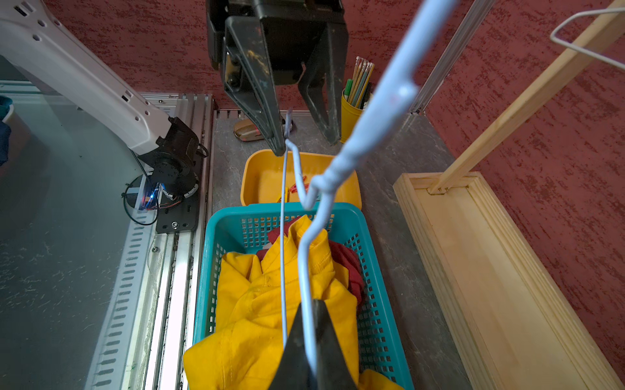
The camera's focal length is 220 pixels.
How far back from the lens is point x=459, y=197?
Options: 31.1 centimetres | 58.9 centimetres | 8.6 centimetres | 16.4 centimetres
58.9 centimetres
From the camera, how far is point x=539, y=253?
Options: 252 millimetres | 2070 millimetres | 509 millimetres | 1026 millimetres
509 millimetres
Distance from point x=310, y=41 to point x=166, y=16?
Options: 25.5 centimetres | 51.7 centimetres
51.7 centimetres
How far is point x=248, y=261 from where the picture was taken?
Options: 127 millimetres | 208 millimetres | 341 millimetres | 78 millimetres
341 millimetres
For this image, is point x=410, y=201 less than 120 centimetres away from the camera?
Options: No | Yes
Yes
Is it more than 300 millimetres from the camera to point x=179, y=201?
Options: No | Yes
Yes
